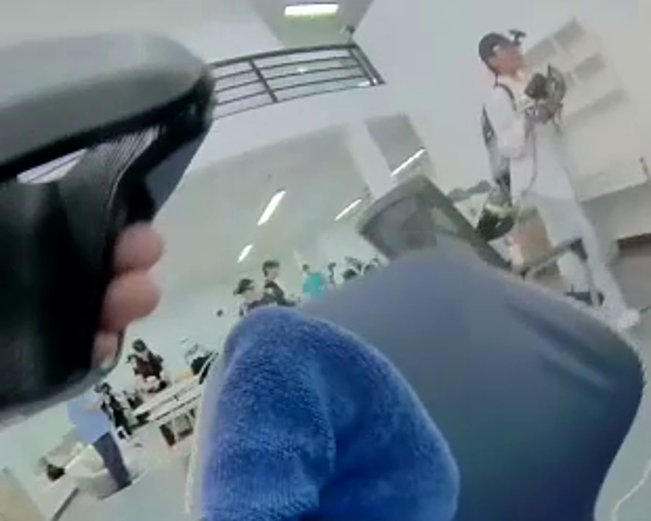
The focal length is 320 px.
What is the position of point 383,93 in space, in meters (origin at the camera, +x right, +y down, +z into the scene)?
(0.783, -2.207, 4.285)

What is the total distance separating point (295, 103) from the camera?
369.7 cm

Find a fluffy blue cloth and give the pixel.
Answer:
(320,419)

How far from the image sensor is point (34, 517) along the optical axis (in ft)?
5.915

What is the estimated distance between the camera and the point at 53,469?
9.383ft

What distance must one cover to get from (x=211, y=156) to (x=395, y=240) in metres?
2.610

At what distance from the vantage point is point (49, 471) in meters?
2.802

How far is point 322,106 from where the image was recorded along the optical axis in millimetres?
3831

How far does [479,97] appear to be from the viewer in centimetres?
336.8

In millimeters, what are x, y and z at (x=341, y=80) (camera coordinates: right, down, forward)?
(259, -2418, 4338)

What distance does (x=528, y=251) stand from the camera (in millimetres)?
3025

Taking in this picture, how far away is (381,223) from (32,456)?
5.211 m

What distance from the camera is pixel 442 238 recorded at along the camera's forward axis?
90.9 centimetres
